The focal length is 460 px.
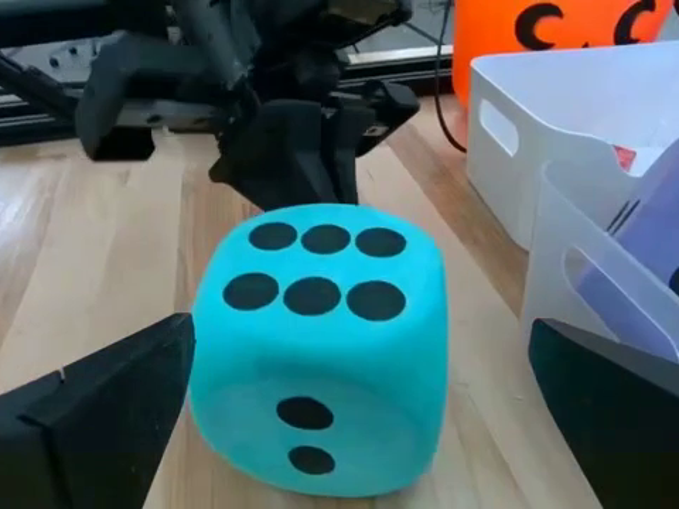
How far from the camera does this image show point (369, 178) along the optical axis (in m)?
0.36

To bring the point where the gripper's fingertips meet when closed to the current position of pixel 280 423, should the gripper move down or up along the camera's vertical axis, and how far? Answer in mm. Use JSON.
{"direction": "down", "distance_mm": 33}

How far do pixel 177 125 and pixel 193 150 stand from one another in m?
0.23

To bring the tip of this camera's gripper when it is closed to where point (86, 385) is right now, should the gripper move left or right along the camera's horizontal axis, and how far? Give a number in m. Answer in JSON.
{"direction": "left", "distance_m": 0.045}

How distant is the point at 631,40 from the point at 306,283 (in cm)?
34.9

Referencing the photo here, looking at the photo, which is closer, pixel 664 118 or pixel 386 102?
pixel 386 102

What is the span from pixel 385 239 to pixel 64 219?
0.27 m

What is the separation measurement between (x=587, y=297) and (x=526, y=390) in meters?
0.05

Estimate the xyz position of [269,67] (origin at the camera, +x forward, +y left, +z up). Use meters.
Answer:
(0.200, 0.031, 0.082)

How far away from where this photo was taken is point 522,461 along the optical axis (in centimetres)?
18.1

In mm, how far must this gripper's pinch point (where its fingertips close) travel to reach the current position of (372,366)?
18

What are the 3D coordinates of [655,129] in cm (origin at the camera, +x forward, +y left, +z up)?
(37.1, -25.0, 9.9)

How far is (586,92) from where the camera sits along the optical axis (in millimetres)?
349

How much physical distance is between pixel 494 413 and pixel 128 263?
224 mm

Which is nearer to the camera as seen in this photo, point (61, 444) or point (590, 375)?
point (61, 444)

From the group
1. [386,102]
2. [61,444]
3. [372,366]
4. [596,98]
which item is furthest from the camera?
[596,98]

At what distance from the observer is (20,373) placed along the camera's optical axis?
21.5 cm

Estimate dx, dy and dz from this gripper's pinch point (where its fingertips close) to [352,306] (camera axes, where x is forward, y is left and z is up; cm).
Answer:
(2.3, 0.3, 0.4)

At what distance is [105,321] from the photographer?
0.24m

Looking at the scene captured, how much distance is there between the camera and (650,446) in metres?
0.07

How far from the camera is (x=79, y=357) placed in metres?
0.22

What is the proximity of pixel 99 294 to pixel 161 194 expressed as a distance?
111mm

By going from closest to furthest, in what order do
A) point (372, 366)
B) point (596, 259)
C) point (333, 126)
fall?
point (372, 366)
point (596, 259)
point (333, 126)

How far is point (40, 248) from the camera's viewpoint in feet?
0.97

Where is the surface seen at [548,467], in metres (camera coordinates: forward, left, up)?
(0.179, -0.080, -0.082)

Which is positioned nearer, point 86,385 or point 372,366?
point 86,385

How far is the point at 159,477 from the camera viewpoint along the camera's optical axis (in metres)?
0.18
